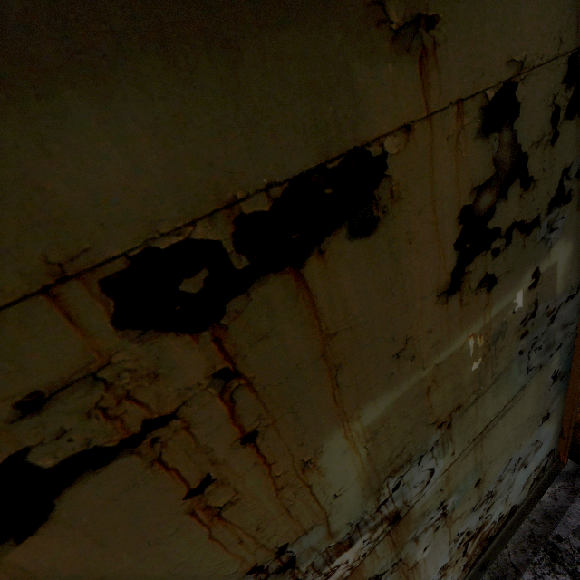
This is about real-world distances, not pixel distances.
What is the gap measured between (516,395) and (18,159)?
7.60 ft

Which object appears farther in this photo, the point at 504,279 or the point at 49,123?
the point at 504,279

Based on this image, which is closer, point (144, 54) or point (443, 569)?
point (144, 54)

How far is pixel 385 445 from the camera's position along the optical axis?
1157 mm

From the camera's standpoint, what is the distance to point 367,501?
1.20 metres

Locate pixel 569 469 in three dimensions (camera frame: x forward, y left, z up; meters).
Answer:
(2.56, -2.47, -1.59)

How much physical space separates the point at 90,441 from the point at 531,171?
168 centimetres

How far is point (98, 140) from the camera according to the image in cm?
48

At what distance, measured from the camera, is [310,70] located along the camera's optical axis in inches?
24.4

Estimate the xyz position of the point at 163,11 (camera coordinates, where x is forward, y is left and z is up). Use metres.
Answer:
(0.48, 0.21, 0.46)

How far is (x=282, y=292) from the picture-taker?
0.73 m

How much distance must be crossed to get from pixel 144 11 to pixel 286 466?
1116 mm

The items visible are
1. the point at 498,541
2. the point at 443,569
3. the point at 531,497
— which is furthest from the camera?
the point at 531,497

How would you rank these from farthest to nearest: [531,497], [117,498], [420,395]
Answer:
[531,497]
[420,395]
[117,498]

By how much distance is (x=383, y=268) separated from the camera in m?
0.89

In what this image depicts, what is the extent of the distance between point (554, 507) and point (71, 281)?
3656 mm

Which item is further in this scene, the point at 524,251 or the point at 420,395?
the point at 524,251

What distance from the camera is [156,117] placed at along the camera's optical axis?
51 cm

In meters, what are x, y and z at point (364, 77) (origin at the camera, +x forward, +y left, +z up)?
(0.69, -0.18, 0.50)

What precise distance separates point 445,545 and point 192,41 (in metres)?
2.65

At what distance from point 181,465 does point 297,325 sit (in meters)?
0.45

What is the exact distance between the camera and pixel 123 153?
19.7 inches

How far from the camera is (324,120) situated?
67 centimetres
